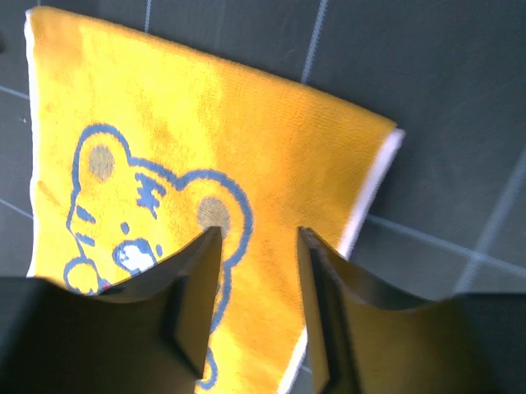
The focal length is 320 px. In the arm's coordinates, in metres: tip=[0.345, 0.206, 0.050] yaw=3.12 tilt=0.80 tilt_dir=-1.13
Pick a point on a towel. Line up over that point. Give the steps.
Towel: pixel (165, 139)
Spot straight below the gripper: (283, 219)
Offset right in the picture ≈ -0.078 m
Offset up in the picture ≈ 0.043 m
Picture right, in the arm's axes = (cos(yaw), sin(yaw)) = (cos(3.12), sin(3.12)) = (-1.000, 0.022)
Picture up, in the arm's axes = (-sin(yaw), cos(yaw)) = (-0.022, -1.000)
Move = offset right × picture right + offset up × picture up = -0.078 × (-1.000, 0.022) + 0.043 × (-0.022, -1.000) = (0.077, -0.045) m
Goal = tip + move = (0.345, 0.206) + (0.077, -0.045) = (0.422, 0.161) m
Distance to move = √(0.077² + (-0.045)²) = 0.089 m
Lined up to begin with (within 0.02 m)? 0.089 ≥ 0.02, so no
